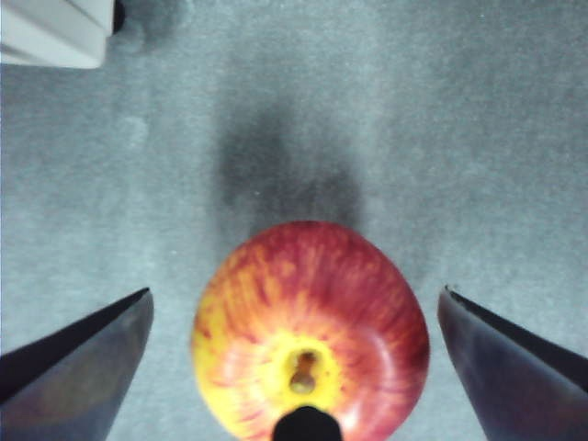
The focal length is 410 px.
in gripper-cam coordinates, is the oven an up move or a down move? Up.
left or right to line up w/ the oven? Left.
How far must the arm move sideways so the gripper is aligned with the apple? 3 millimeters to the right.
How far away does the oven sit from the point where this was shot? 121 millimeters.
